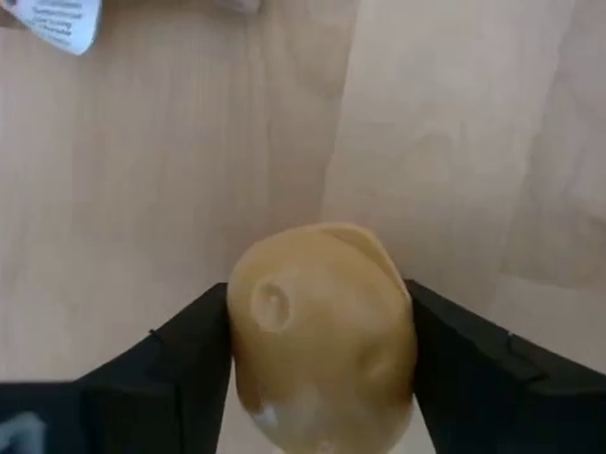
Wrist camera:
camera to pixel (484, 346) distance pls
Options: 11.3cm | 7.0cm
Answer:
7.0cm
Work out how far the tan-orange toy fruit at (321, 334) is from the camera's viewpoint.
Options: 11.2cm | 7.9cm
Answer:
7.9cm
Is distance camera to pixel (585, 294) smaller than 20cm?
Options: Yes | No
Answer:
Yes
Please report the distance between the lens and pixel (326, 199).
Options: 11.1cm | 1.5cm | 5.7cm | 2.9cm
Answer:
11.1cm
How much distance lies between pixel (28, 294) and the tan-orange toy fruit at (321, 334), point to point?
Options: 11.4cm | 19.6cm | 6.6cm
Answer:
11.4cm
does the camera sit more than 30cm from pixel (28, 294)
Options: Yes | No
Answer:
No
